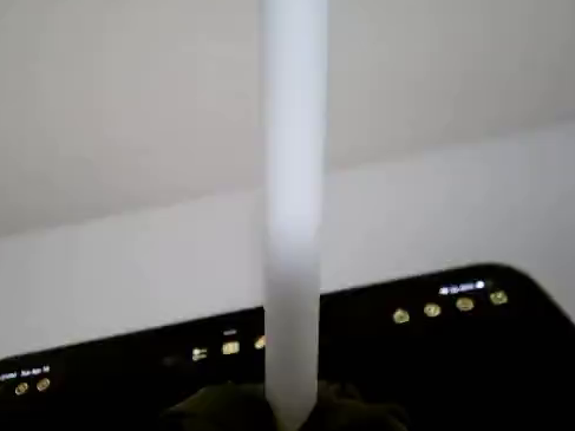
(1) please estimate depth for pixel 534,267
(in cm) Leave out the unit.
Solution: 17.8
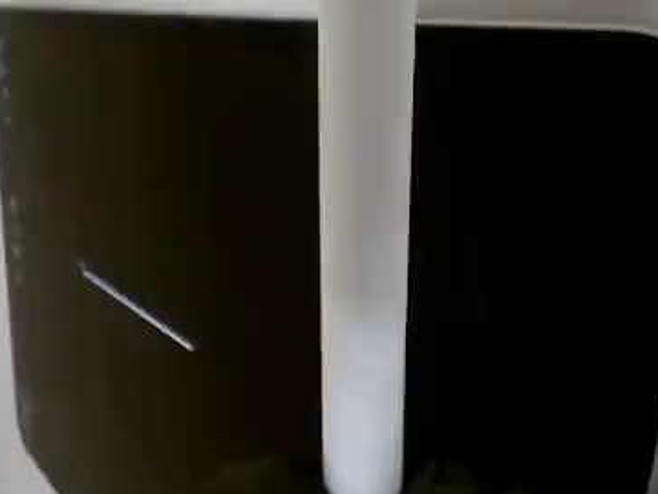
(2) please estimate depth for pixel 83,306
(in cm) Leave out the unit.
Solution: 23.8
